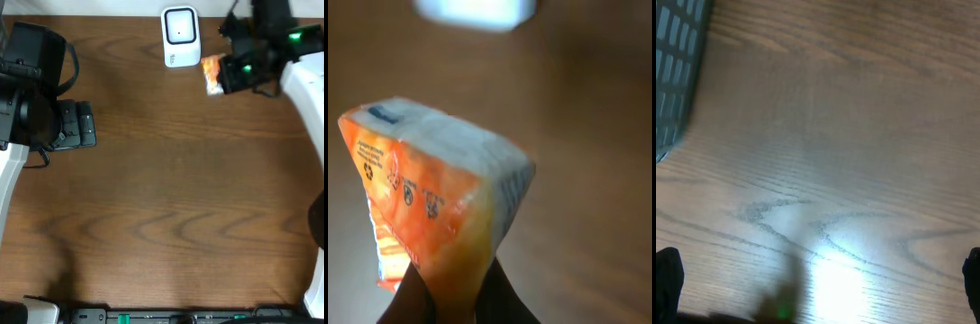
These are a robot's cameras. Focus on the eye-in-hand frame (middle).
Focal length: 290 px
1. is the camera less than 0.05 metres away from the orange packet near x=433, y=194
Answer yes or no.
No
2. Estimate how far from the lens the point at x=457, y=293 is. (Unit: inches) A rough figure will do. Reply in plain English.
In this image, the depth of the point at x=457, y=293 is roughly 3 inches.
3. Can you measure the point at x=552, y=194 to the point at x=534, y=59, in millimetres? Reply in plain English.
The 3D distance between the point at x=552, y=194 and the point at x=534, y=59 comes to 119 millimetres.
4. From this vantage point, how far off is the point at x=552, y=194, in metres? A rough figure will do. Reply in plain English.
From the lens, the point at x=552, y=194 is about 0.26 metres away.
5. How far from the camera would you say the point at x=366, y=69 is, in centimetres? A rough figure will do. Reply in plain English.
The camera is separated from the point at x=366, y=69 by 27 centimetres.
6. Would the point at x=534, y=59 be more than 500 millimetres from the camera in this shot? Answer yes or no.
No
